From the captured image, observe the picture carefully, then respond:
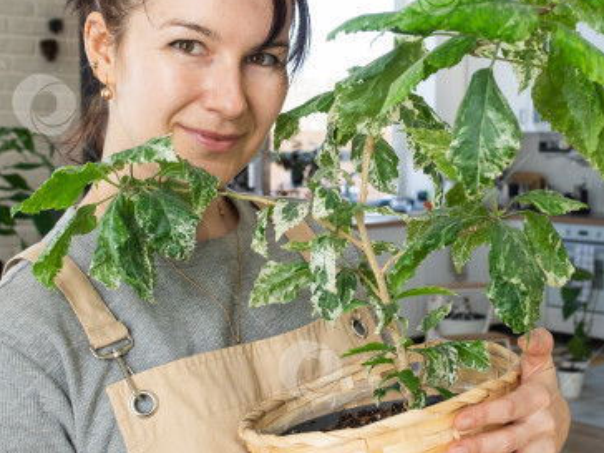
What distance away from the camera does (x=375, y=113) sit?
726mm

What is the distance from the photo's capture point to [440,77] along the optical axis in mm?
8636

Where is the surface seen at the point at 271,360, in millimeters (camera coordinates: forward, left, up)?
(1015, 28, -124)

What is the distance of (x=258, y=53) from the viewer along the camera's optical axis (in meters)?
0.96

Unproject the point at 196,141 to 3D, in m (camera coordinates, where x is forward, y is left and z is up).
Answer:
(0.96, 0.09, 0.07)

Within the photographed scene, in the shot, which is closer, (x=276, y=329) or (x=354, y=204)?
(x=354, y=204)

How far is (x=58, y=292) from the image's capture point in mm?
913

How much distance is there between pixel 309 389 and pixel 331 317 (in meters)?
0.14

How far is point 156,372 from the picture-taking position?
93cm

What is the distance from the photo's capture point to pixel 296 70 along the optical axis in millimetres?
1114

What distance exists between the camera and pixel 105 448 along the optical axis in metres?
0.90

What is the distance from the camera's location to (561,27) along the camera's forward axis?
67 cm

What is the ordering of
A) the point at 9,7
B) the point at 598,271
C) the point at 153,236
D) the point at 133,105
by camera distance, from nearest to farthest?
the point at 153,236
the point at 133,105
the point at 9,7
the point at 598,271

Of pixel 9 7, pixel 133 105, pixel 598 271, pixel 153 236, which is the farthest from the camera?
pixel 598 271

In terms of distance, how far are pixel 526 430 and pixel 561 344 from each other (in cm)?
696

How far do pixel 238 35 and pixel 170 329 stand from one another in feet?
0.86

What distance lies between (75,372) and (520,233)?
0.37 metres

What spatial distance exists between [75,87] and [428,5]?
15.6ft

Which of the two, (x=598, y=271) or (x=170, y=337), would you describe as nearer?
(x=170, y=337)

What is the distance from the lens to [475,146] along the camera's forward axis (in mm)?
693

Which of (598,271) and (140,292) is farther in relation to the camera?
(598,271)

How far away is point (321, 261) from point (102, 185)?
26 centimetres

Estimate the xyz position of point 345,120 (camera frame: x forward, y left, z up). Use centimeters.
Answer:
(73, -3, 7)
